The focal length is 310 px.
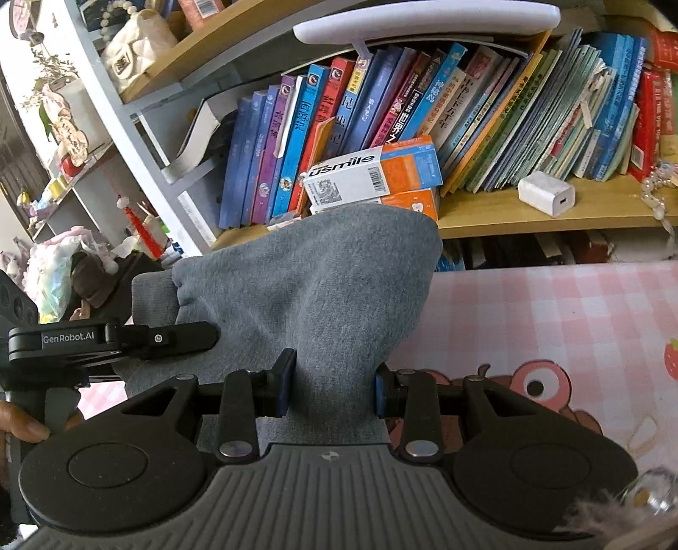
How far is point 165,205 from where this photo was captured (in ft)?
1.325

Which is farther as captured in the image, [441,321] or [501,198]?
[501,198]

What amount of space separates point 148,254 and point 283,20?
0.552 metres

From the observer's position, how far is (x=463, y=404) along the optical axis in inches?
3.11

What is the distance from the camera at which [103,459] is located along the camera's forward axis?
0.043m

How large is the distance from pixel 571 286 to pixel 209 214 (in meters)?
0.526

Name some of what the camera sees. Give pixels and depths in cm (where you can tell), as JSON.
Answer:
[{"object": "white charger", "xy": [547, 193], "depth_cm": 24.5}, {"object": "smooth grey fabric", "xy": [314, 288]}]

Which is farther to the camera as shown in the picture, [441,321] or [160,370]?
[441,321]

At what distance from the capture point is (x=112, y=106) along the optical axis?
11.97 inches

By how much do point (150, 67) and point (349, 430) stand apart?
41.7cm

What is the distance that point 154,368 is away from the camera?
0.550 ft

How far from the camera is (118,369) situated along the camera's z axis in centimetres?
16.9

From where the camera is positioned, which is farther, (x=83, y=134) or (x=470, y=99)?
(x=83, y=134)

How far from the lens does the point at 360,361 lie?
0.108m

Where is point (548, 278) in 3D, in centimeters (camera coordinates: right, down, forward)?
(21.4, -0.4, 25.3)

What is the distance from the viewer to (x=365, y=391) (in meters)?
0.107

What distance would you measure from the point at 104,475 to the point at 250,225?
488 mm

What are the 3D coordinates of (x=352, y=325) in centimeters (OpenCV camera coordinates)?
(0.9, 1.6, 11.3)
